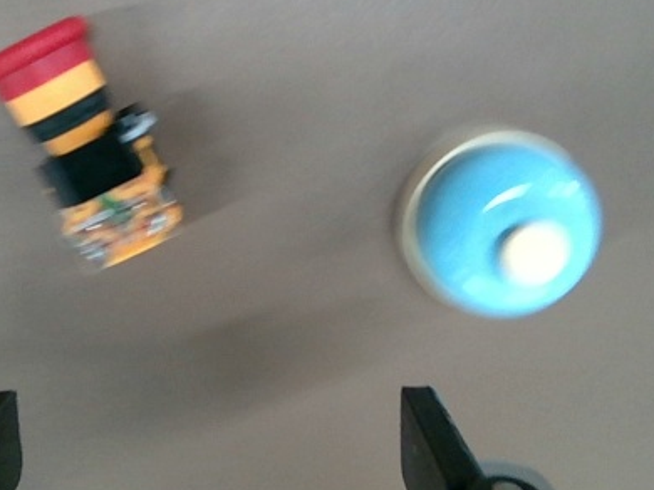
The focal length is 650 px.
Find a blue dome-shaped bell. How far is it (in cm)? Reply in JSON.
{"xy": [500, 218], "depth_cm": 20.1}
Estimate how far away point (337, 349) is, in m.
0.250
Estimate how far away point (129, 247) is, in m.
0.212
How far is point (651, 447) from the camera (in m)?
0.260
